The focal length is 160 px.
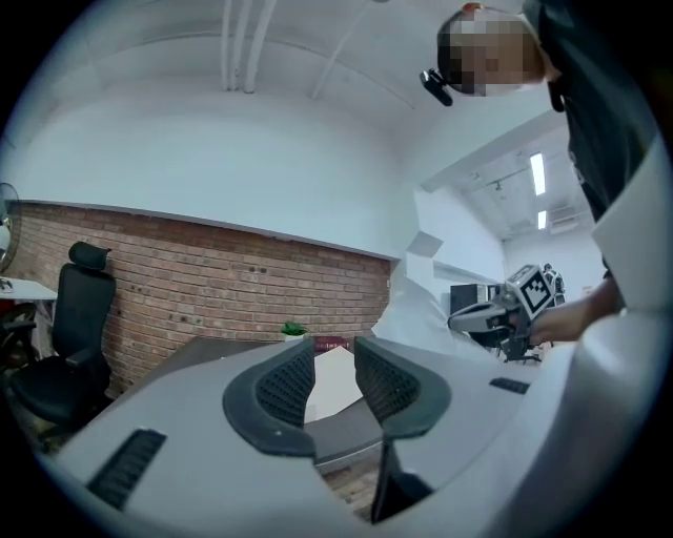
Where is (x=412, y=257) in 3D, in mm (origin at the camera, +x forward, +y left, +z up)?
(1330, -678, 53)

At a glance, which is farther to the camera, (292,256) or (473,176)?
(473,176)

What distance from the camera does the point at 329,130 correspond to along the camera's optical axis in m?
1.242

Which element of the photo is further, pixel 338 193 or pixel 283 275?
pixel 338 193

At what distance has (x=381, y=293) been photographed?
1365 mm

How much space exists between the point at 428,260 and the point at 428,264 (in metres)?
0.044

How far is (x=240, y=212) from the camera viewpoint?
0.830 metres

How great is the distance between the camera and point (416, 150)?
1.358m

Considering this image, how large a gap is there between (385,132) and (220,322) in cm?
258.0

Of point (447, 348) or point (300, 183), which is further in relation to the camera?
point (300, 183)

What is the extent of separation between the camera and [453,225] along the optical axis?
6.584 feet

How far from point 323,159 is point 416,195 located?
2.876 feet

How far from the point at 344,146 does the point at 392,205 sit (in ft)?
2.371

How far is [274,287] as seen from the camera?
0.987 m

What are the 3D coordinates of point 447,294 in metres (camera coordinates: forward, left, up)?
(1.799, -1.442, -0.403)

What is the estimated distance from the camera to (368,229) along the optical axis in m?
1.230

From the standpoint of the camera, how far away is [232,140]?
0.844 metres
